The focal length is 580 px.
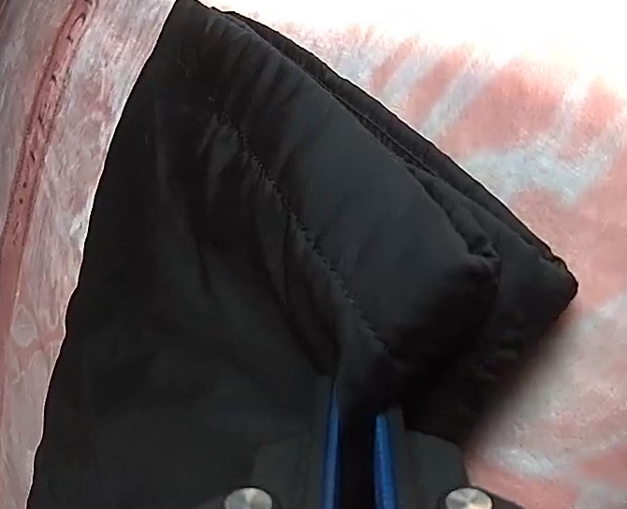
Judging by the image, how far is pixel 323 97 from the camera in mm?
151

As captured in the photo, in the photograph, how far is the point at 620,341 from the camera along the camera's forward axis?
105 millimetres

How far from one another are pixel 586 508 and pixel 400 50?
131 millimetres

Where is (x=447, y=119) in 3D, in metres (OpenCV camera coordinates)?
(0.034, -0.035, 0.141)

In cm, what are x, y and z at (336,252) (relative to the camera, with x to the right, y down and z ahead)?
(0.5, -0.1, 13.1)

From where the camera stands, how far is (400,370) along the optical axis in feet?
0.365

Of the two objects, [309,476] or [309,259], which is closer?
[309,476]

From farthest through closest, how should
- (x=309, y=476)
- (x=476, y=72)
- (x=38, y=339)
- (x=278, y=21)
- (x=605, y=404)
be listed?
(x=38, y=339)
(x=278, y=21)
(x=476, y=72)
(x=605, y=404)
(x=309, y=476)

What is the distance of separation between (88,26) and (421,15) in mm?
416

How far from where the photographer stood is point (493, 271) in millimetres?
107

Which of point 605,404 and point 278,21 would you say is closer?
point 605,404

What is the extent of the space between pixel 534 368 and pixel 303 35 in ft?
0.473

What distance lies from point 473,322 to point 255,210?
2.96 inches

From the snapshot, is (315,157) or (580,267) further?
(315,157)

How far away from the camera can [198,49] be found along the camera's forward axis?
206mm

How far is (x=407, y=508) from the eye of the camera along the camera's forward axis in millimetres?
78

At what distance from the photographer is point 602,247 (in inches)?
4.28

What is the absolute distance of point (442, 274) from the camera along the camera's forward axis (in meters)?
0.108

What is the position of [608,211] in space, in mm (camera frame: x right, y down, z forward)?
(61, -9, 108)

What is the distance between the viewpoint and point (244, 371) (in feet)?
0.536

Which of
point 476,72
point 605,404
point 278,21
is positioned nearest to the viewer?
point 605,404

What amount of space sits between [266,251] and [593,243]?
0.084 m

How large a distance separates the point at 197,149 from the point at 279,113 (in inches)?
1.74
